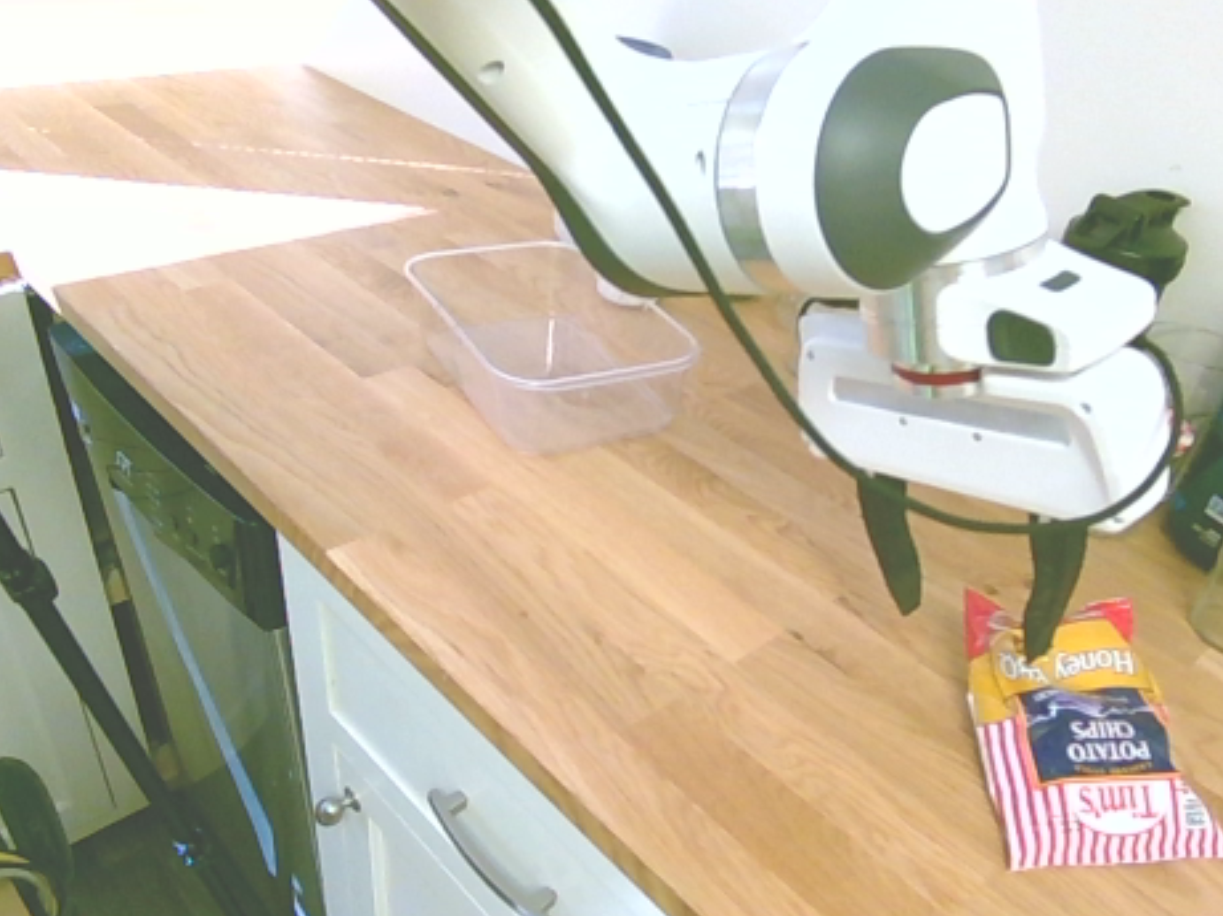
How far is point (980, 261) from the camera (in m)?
0.439
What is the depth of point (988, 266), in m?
0.440
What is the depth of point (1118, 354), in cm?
43.9
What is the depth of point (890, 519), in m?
0.575
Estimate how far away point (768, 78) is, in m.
0.370
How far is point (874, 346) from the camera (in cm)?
48.6
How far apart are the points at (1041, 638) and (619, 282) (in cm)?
27.7
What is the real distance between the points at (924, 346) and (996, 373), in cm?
3.3
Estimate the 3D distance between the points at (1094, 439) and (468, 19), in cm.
29.9
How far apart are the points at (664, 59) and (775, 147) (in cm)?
9.9
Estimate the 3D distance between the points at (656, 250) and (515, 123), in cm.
7.4
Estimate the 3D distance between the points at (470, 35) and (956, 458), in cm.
29.3
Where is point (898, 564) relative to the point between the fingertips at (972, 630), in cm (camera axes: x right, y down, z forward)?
-3.9, -3.7, 0.9
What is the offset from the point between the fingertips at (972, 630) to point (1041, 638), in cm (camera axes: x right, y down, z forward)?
1.7, 0.0, -5.3
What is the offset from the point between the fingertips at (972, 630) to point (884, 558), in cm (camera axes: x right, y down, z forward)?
-4.5, -4.0, 1.5
